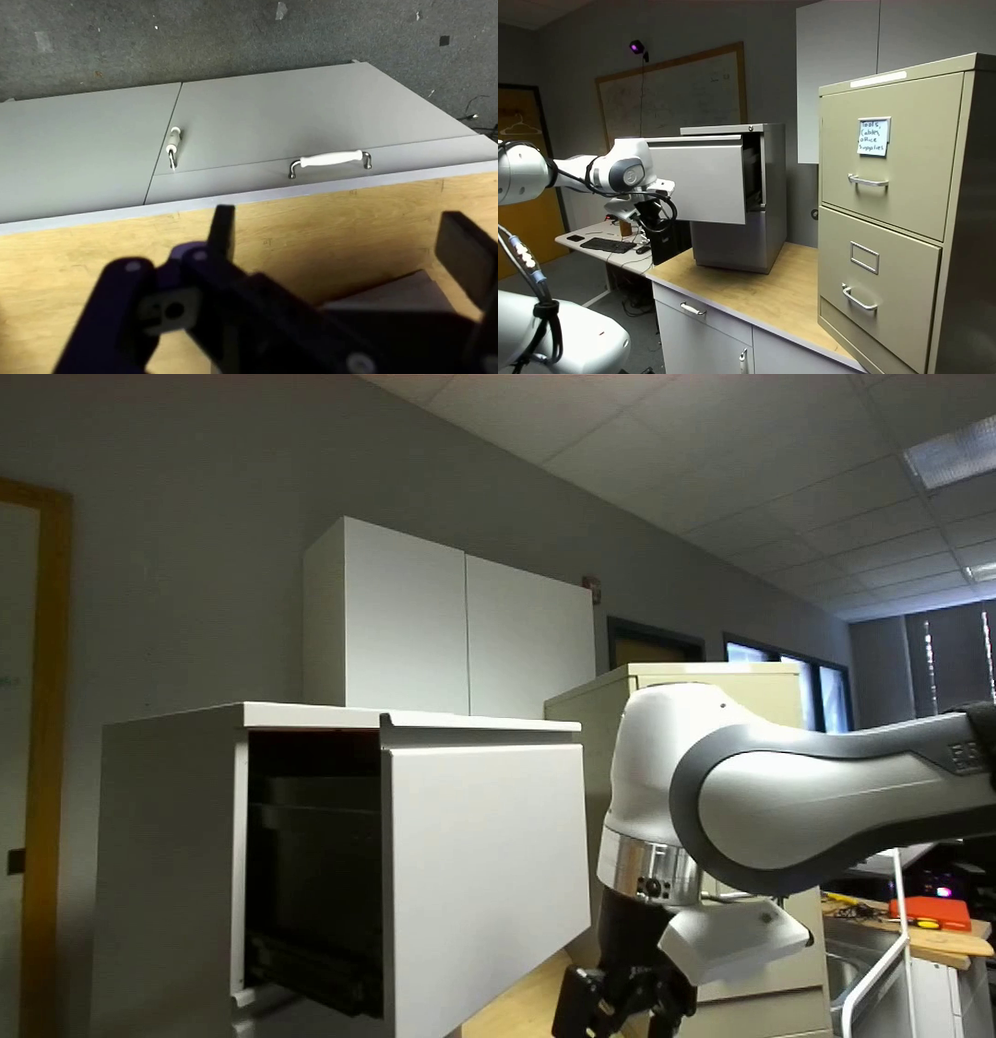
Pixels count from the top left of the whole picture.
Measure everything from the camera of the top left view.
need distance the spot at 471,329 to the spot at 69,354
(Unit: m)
0.089 meters

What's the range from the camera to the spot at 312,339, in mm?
74 millimeters

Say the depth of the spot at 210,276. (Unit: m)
0.106 meters

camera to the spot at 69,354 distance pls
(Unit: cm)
7.8 centimeters

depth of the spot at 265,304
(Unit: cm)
8.7 centimeters

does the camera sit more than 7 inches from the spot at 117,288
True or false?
false

